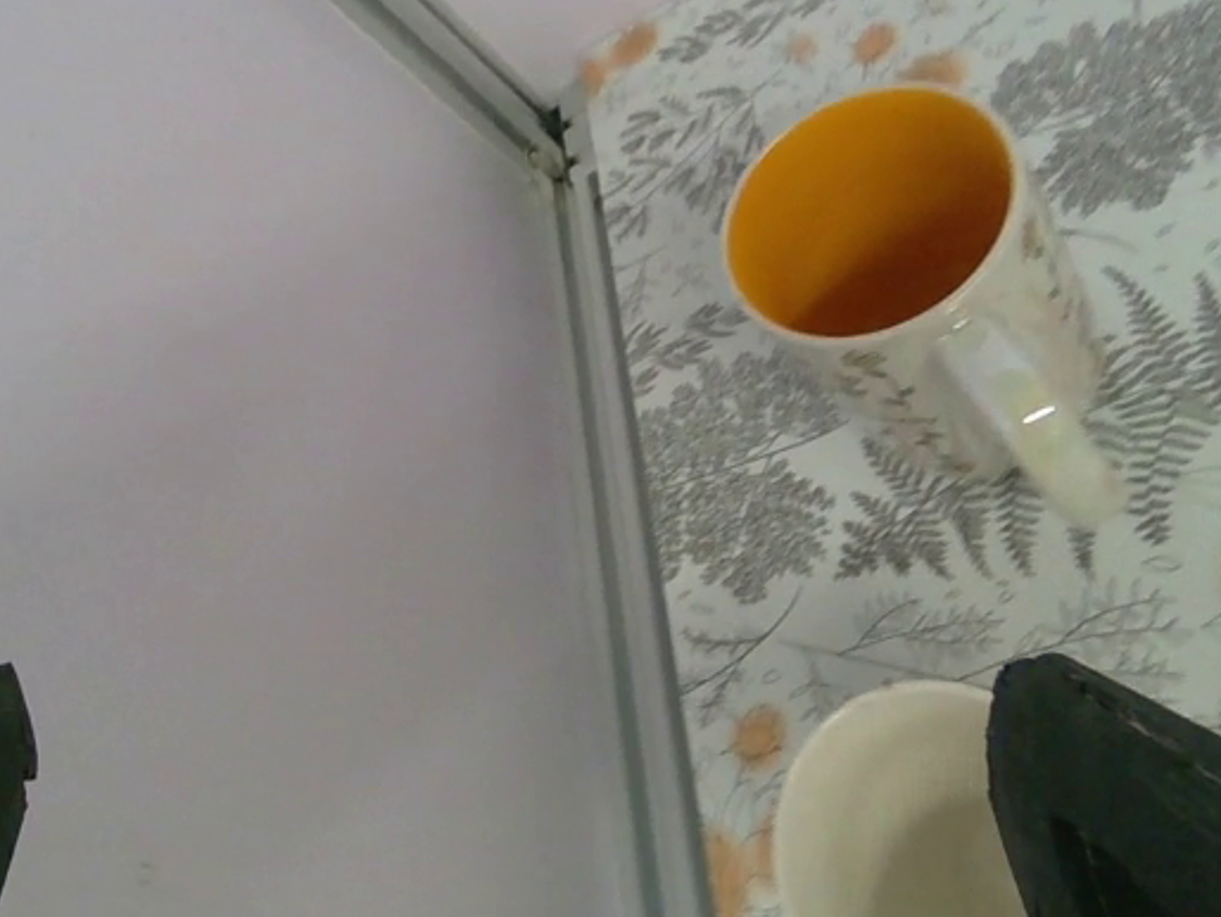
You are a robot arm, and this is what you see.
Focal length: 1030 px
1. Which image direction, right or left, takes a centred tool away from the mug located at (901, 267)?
Left
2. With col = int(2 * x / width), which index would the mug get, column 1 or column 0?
Column 1
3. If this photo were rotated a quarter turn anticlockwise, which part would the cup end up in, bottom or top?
Top
